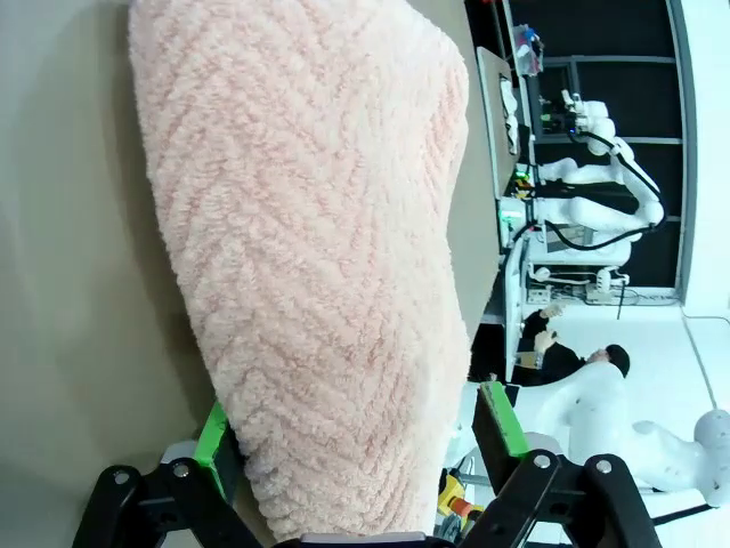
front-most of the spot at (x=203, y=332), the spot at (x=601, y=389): The spot at (x=203, y=332).
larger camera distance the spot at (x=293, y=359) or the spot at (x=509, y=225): The spot at (x=509, y=225).
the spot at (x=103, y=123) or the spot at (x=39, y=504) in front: The spot at (x=39, y=504).
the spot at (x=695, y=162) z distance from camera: 119in.
